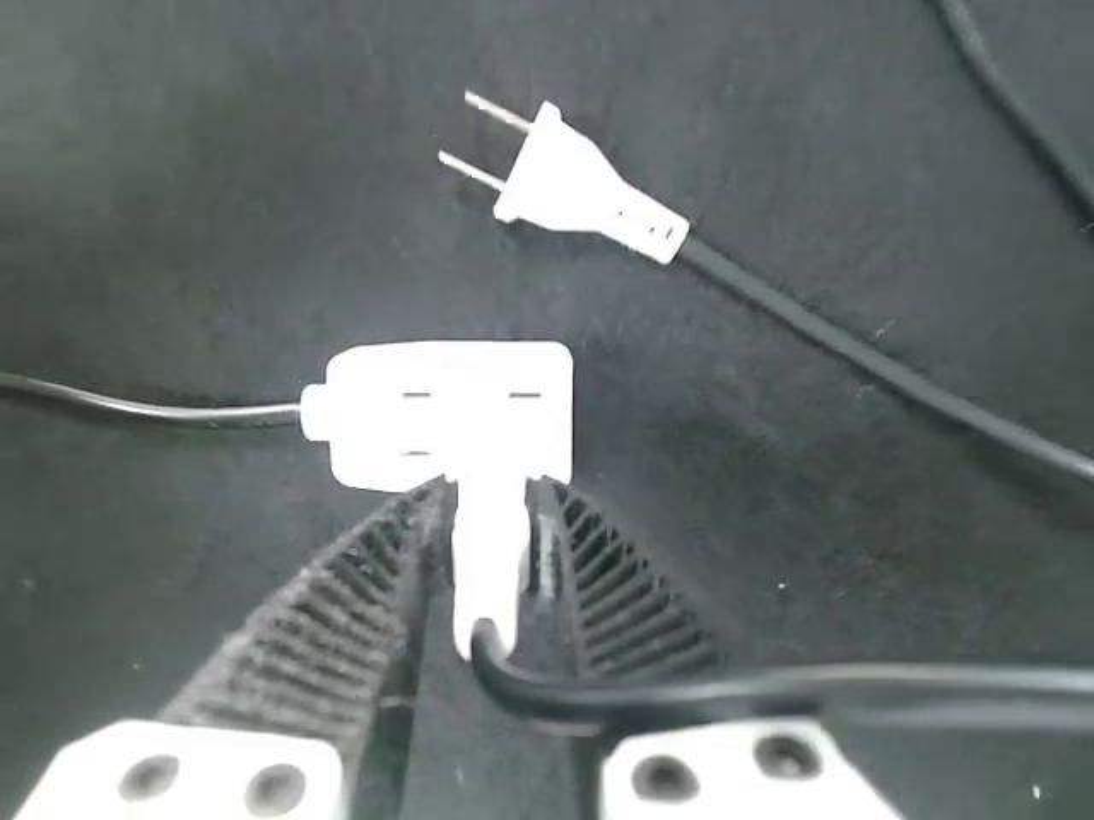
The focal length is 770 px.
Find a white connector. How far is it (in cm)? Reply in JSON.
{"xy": [564, 187], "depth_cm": 15.5}
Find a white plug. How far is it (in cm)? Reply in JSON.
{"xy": [476, 414], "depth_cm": 14.9}
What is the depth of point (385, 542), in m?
0.111
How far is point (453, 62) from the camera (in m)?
0.165
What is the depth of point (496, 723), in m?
0.180
